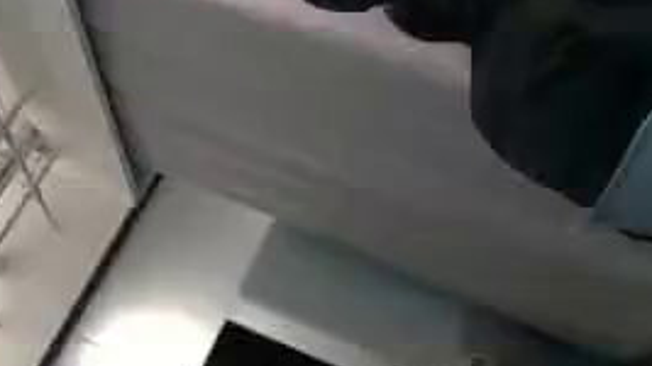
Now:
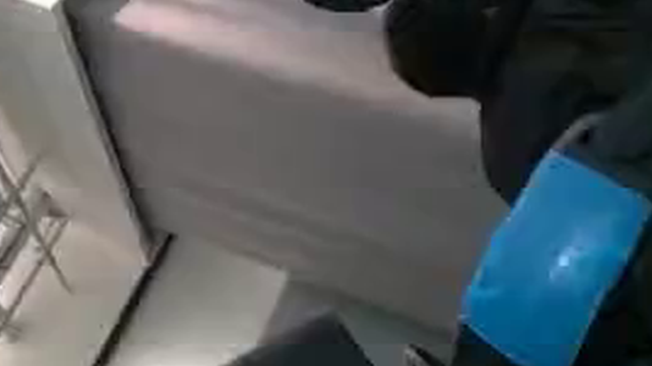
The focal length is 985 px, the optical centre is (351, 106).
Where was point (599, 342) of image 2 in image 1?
moved
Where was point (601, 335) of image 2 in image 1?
moved
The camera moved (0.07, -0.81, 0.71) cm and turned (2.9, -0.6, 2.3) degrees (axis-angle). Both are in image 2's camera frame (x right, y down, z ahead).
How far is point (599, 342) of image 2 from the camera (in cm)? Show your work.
In image 1: it moved, so can't triangulate
Depth by eye ≈ 21.0 cm
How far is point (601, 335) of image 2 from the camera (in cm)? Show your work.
In image 1: it moved, so can't triangulate
Depth by eye ≈ 21.0 cm
